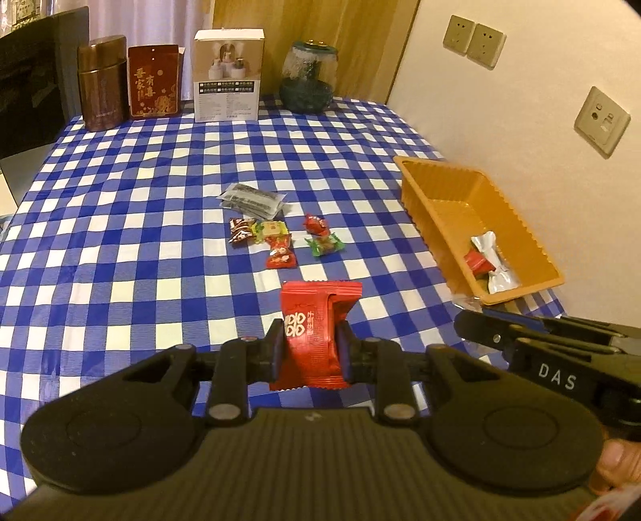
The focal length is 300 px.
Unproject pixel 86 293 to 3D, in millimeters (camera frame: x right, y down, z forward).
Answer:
(-256, 46, 268)

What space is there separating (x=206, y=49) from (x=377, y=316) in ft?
1.778

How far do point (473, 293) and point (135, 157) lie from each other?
21.78 inches

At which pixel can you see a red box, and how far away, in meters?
(154, 80), 0.474 meters

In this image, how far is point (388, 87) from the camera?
769mm

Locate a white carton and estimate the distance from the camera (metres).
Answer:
[228, 74], 0.493 metres

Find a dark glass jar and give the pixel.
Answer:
(308,78)

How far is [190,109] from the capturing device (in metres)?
0.589

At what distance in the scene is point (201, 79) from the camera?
1.600ft

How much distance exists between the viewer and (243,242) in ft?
1.207

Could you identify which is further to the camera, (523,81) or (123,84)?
(123,84)

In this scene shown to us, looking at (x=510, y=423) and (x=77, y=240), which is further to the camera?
(x=77, y=240)

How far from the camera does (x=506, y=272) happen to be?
0.374 m

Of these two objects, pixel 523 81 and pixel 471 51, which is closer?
pixel 523 81

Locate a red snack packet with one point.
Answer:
(316, 317)

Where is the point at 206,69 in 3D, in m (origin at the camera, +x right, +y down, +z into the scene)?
(-0.203, -0.353, 0.474)

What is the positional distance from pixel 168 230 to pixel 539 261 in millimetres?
551

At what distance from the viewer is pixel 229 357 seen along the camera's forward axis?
0.086 meters

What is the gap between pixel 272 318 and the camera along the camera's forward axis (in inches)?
11.99

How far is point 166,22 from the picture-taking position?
98.2 cm

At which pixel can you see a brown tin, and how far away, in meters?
(100,94), 0.429 meters

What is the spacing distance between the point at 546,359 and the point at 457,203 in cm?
47.7

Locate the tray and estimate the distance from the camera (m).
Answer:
[404,168], 0.427 m
